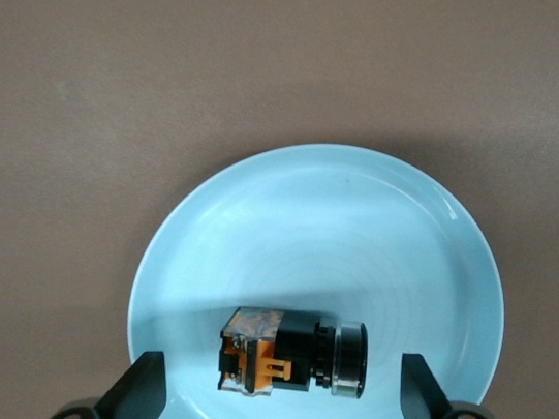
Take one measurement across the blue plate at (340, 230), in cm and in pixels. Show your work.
Physical size ~ 18.6 cm
Opposite edges: (130, 306), (502, 306)
Size in the image = 502 - 130 = 372 px
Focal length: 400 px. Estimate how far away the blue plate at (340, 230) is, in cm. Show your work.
Distance from the camera = focal length * physical size / size in the image = 400 * 18.6 / 372 = 20.0 cm
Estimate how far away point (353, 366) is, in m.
0.180
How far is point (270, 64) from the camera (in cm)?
19.7
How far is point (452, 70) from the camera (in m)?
0.203
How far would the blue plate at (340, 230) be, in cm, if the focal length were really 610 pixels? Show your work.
Distance from the camera = focal length * physical size / size in the image = 610 * 18.6 / 372 = 30.5 cm
